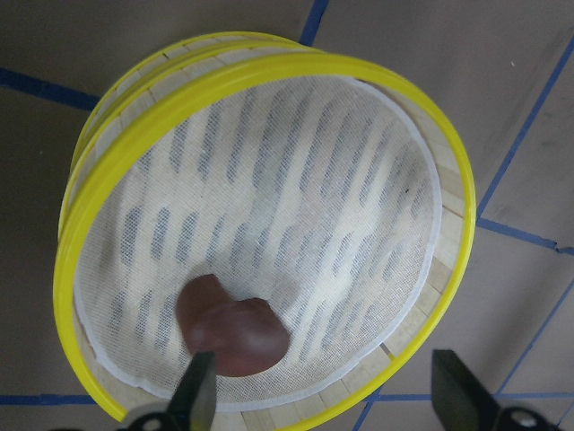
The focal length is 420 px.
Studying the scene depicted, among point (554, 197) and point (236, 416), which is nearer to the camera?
point (236, 416)

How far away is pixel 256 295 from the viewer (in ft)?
0.832

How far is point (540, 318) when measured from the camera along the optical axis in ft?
1.819

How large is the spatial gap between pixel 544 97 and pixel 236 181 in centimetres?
33.0

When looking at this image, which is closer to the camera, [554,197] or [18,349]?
[18,349]

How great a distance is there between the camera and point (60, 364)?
32.0 centimetres

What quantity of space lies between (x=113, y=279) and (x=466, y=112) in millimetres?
311

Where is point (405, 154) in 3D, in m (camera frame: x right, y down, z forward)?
(0.068, -0.036, 0.242)

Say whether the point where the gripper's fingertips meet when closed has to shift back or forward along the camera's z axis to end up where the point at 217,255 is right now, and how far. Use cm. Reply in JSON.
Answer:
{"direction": "forward", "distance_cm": 7.0}

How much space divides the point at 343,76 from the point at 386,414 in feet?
1.488

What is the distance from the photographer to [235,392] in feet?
0.881

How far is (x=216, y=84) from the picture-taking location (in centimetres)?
15.8

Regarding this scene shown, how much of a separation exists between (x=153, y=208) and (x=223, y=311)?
0.232 ft

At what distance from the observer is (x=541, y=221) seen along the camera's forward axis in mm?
465

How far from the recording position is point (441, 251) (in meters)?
0.265

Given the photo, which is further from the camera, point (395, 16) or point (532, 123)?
point (532, 123)

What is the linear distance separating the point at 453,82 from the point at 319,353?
0.788 ft

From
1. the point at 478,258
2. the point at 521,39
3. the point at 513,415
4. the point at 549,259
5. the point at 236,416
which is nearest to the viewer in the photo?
the point at 513,415

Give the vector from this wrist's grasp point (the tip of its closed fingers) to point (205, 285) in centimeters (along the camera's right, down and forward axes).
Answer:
(-5.9, -1.9, 7.1)

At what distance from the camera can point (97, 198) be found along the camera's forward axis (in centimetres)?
15.6

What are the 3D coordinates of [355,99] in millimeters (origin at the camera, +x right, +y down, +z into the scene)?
(34, -60, 213)

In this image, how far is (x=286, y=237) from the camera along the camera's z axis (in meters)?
0.244

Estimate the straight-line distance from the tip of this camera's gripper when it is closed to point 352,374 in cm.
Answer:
14.0

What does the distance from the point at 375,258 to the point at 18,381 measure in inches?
11.10

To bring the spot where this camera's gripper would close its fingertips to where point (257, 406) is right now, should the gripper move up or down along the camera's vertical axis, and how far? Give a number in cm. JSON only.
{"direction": "down", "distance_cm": 6.6}

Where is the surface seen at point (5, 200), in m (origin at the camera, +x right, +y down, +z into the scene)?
(-0.176, -0.010, 0.258)

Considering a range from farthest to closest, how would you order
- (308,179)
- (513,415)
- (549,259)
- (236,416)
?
(549,259) > (236,416) > (308,179) > (513,415)
